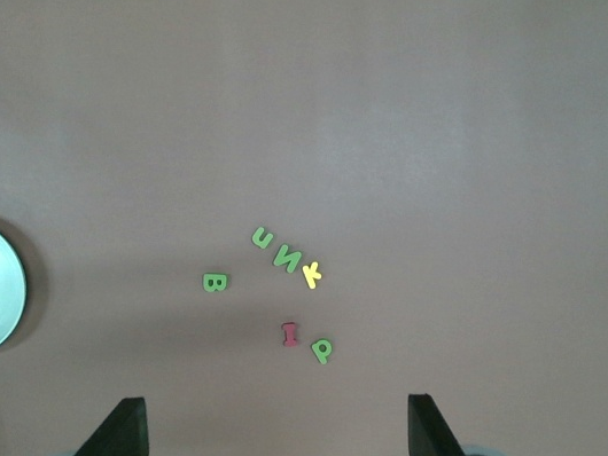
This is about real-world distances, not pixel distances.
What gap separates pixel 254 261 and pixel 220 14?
12.40 inches

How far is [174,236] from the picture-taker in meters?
0.585

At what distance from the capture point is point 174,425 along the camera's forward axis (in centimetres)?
60.9

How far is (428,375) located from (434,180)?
10.31 inches

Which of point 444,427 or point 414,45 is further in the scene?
point 414,45

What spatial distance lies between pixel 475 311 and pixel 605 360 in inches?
7.50

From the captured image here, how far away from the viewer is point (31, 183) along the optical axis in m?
0.584

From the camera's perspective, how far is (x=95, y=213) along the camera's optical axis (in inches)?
23.02

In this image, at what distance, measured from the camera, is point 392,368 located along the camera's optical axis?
0.595 meters

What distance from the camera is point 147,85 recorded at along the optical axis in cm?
56.8

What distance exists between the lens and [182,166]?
1.891 feet

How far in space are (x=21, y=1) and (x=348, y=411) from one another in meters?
0.681

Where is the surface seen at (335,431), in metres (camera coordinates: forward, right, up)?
(0.605, 0.044, -0.282)

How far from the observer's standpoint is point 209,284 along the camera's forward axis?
58.7 cm

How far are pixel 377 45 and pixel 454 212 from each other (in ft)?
0.761

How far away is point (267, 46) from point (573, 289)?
505 mm

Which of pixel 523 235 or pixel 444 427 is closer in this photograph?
pixel 444 427

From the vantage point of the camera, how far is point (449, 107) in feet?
1.829

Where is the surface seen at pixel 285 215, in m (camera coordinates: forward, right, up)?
(0.580, -0.024, 0.015)

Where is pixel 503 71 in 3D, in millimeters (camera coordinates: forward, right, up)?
(551, 248, 195)
